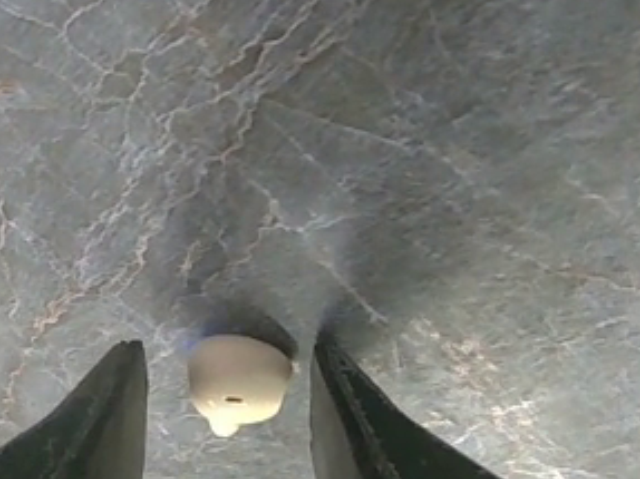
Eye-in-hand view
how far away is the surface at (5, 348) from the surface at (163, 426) 37 millimetres.
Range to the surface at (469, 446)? 157 millimetres.
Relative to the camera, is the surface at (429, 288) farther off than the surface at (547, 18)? Yes.
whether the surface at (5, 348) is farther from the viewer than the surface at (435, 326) Yes.
